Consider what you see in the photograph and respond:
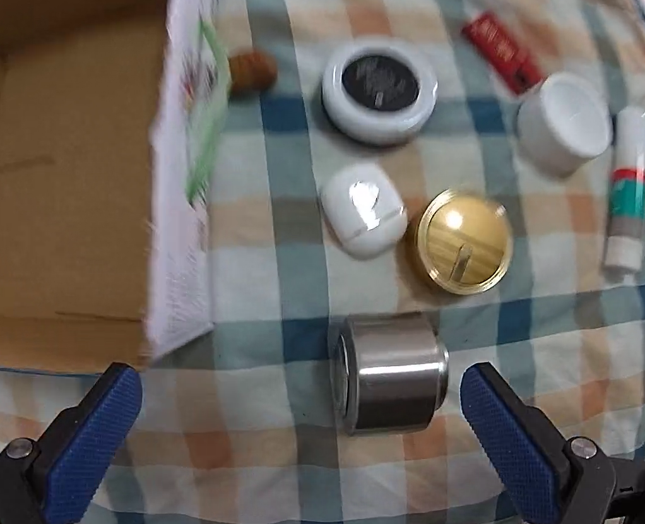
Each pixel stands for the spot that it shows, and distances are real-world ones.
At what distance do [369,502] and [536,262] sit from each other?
20.8 centimetres

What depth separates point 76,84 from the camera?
24.0 cm

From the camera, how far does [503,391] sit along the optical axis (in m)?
0.094

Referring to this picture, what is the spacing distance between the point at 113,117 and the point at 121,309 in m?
0.140

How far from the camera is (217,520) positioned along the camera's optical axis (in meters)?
0.233

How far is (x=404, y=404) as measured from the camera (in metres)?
0.194

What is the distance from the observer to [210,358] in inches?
9.51

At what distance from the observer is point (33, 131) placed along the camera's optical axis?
0.236 meters

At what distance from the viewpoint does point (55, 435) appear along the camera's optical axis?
67 mm

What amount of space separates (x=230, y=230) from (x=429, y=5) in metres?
0.228

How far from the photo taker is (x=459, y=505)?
0.797ft

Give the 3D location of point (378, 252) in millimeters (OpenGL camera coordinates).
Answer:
(36, 6, -248)

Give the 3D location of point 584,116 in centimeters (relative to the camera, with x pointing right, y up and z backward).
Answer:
(19.3, 10.3, -22.2)

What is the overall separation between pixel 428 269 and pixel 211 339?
145 mm

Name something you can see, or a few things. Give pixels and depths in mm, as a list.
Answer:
- white case (363, 209): 240 mm
- white tube (628, 188): 232 mm
- red packet (502, 50): 239 mm
- open cardboard box (1, 175): 233 mm
- checked cloth (233, 484): 236 mm
- plain white jar (563, 122): 221 mm
